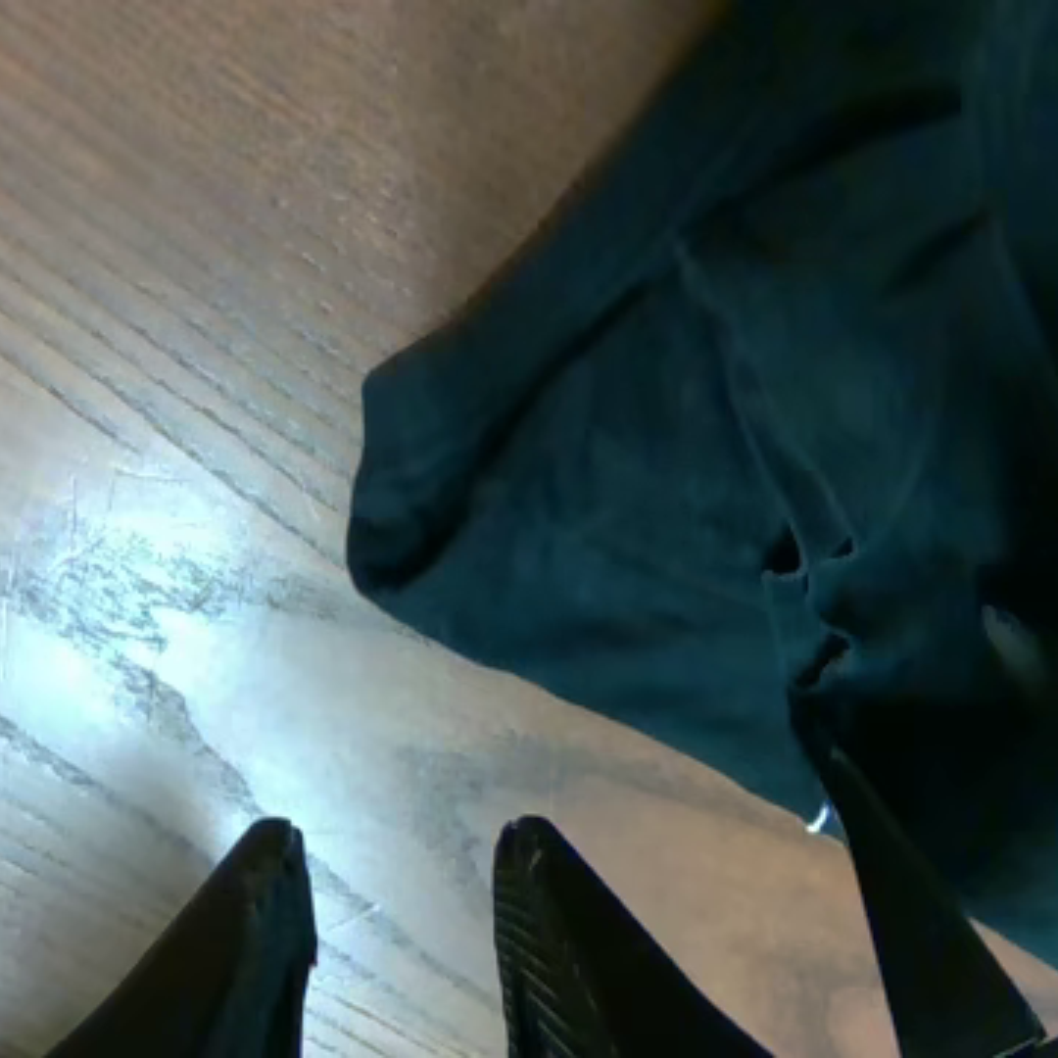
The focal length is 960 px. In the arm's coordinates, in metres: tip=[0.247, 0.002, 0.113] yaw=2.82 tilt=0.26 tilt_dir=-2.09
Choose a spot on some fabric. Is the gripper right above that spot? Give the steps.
Fabric: at (889, 377)
Where the gripper would land: (371, 572)
Offset right in the picture ~ 0.108 m
Offset up in the picture ~ 0.044 m
Picture right, in the arm's axes = (cos(yaw), sin(yaw)) = (cos(2.82), sin(2.82)) = (-0.949, 0.316)
Picture up, in the arm's axes = (-sin(yaw), cos(yaw)) = (-0.316, -0.949)
Move = offset right * picture right + offset up * picture up = 0.108 * (-0.949, 0.316) + 0.044 * (-0.316, -0.949) = (-0.116, -0.008) m
New position = tip + move = (0.247, 0.002) + (-0.116, -0.008) = (0.131, -0.006) m
Length of the move = sqrt((-0.116)**2 + (-0.008)**2) = 0.116 m
Lined up (within 0.02 m)? 0.116 >= 0.02, so no
